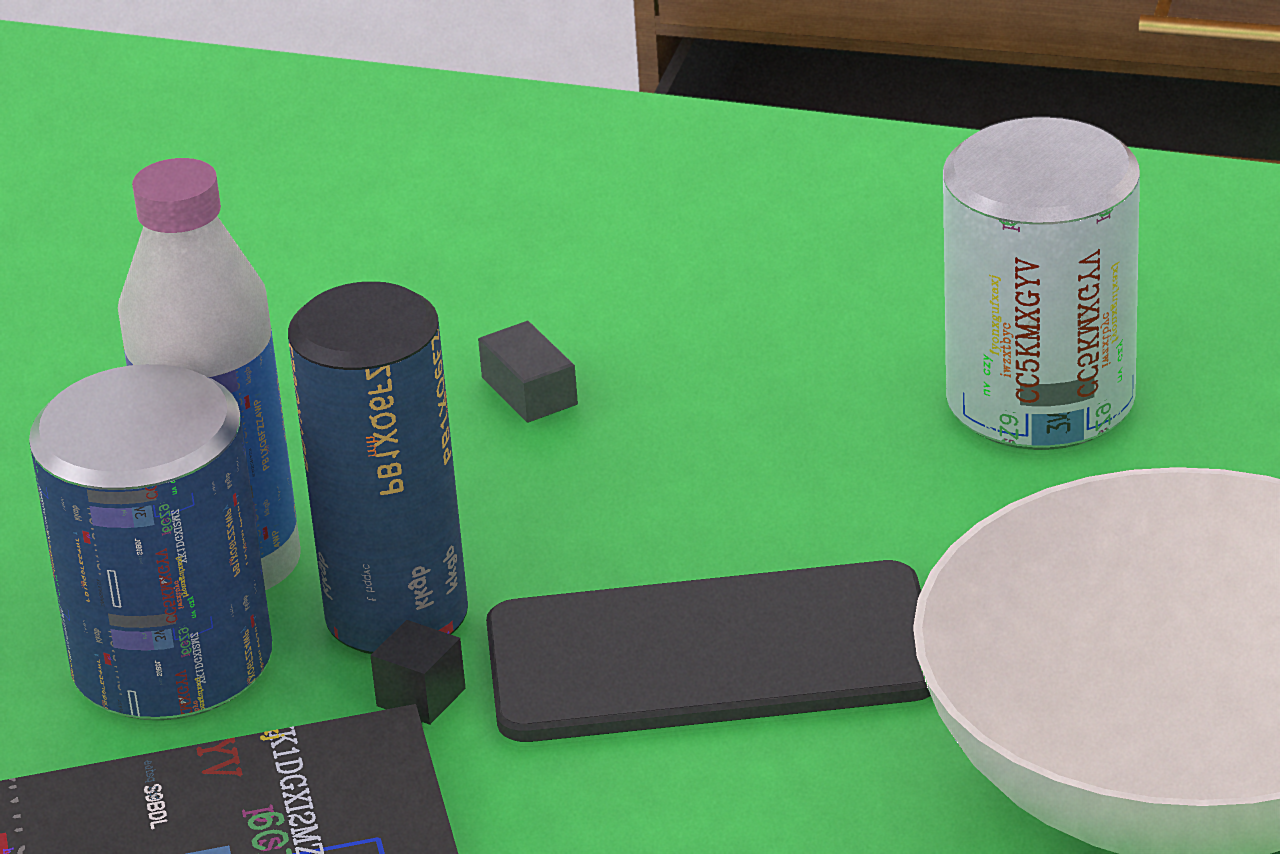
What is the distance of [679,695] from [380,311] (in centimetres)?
17.2

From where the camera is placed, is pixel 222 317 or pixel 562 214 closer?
pixel 222 317

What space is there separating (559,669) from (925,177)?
373 mm

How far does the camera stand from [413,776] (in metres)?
1.34

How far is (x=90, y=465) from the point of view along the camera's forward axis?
132.8 centimetres

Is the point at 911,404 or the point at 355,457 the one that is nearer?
the point at 355,457

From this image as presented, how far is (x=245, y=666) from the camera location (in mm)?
1388

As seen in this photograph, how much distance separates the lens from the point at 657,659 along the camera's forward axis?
4.548 feet

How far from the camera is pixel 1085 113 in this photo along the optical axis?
8.089ft

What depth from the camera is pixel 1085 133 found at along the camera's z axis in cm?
147.3

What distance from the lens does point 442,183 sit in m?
1.68

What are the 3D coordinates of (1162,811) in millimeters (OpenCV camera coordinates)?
(166, 122, 1225)

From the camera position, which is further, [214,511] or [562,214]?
[562,214]

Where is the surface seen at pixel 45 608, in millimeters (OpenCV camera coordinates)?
(-223, 68, 1446)

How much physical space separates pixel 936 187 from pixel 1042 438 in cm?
20.5

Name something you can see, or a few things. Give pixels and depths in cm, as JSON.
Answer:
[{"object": "block", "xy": [418, 670], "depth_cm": 136.5}, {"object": "phone", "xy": [705, 651], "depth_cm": 138.8}]

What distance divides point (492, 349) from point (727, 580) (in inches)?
6.69

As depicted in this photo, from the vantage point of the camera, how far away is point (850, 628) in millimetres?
1395
